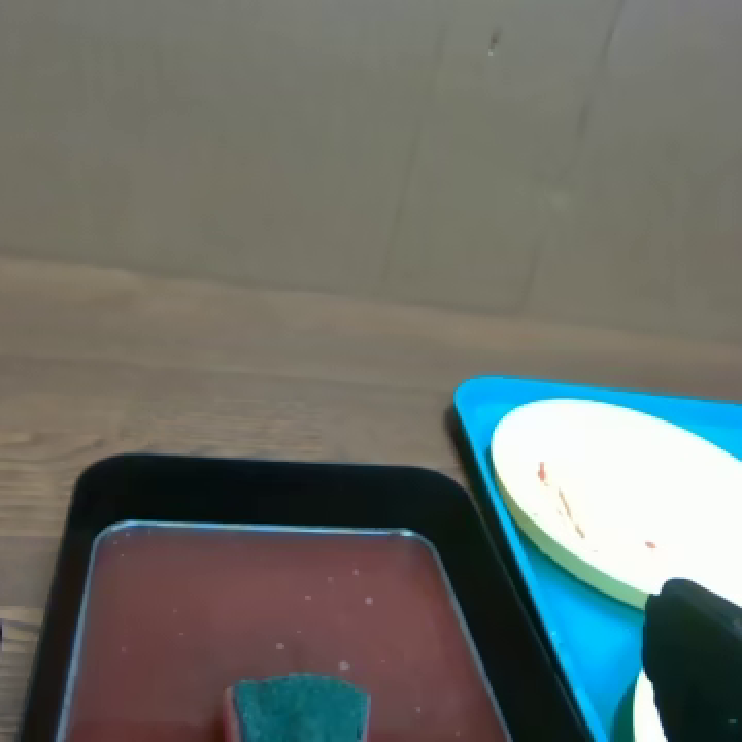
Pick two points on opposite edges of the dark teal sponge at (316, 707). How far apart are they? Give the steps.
Real size ≈ 5.0 cm
Opposite edges: (225, 707), (367, 707)
Size in pixels = 367 − 225 = 142 px
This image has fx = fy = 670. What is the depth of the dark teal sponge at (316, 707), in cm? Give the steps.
Distance = focal length × real size ÷ size in pixels = 670 × 5.0 ÷ 142 = 23.6 cm
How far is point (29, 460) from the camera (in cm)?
35.8
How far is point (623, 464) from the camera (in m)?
0.449
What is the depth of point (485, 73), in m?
0.544
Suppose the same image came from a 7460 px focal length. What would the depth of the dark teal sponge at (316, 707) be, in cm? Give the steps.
Distance = focal length × real size ÷ size in pixels = 7460 × 5.0 ÷ 142 = 262.7 cm
